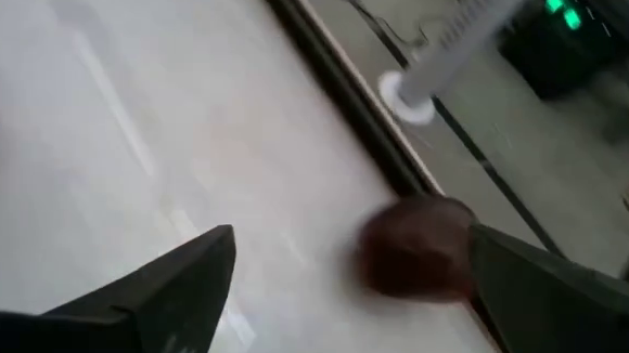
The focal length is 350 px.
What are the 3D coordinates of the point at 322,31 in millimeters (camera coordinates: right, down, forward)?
(8, -136, 332)

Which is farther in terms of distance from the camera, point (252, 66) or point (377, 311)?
point (252, 66)

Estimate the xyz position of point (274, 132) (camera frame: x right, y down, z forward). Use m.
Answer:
(-0.031, -0.034, 0.274)

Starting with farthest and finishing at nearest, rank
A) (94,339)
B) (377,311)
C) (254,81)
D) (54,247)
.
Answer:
(254,81), (377,311), (54,247), (94,339)

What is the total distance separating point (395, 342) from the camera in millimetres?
227

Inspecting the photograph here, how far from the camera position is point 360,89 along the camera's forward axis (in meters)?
0.31

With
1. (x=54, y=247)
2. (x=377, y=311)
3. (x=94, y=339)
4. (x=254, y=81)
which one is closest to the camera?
(x=94, y=339)

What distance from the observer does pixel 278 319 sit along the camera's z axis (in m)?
0.21

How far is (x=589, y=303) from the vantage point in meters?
0.06

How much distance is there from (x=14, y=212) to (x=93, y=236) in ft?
0.13

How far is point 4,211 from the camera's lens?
0.612 ft

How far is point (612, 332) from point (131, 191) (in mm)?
226

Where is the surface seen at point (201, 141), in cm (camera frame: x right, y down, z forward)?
(-7.9, -2.5, 24.8)

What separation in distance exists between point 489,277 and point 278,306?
14.7 cm

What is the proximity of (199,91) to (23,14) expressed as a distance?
12.8 centimetres

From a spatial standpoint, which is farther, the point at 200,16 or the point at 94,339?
the point at 200,16

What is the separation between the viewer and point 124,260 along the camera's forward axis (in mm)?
195

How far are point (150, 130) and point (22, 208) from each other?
84 mm

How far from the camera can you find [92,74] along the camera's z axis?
0.800ft

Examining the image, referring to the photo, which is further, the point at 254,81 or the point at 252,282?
the point at 254,81

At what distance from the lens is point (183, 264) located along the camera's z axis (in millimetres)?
78

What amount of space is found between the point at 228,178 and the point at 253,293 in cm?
7.9

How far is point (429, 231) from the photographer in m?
0.22
